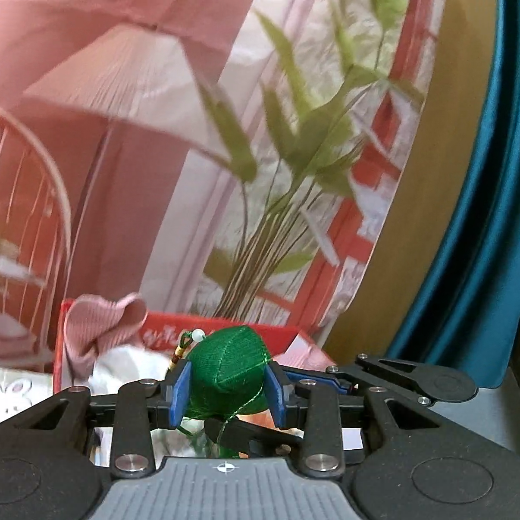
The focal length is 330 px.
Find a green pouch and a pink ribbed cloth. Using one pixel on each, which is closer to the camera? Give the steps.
Green pouch: pixel (233, 374), depth ≈ 13.4 cm
Pink ribbed cloth: pixel (102, 332), depth ≈ 26.5 cm
Compare the depths: 13.4 < 26.5
Answer: green pouch
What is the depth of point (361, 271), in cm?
54.8
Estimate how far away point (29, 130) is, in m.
0.284
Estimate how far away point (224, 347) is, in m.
0.139
